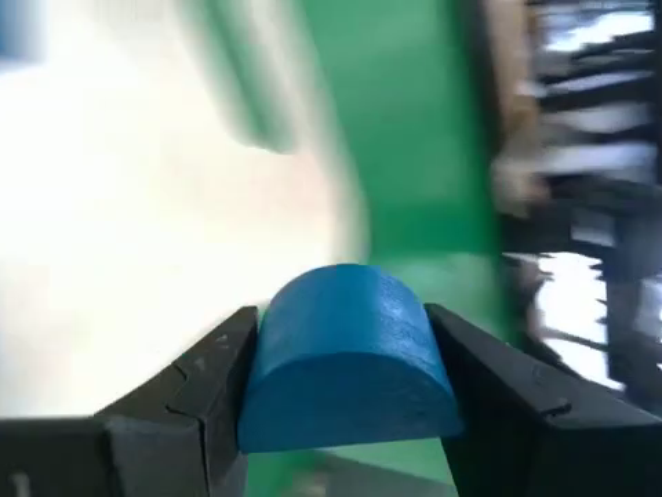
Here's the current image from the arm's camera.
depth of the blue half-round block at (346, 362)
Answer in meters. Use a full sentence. The range from the camera to the blue half-round block at (346, 362) is 0.074 m.
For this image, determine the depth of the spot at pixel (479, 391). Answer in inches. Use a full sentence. From where the picture was taken, the spot at pixel (479, 391) is about 3.0 in away.
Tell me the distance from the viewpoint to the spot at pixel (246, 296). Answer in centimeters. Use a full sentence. The camera sees the spot at pixel (246, 296) at a depth of 22.7 cm.
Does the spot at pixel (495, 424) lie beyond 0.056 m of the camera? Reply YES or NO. YES
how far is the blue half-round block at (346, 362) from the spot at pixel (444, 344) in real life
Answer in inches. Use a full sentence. The 3D distance between the spot at pixel (444, 344) and the blue half-round block at (346, 362) comes to 1.0 in.
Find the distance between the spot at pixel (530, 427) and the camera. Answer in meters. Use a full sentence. Measured from the camera, the spot at pixel (530, 427) is 0.063 m away.
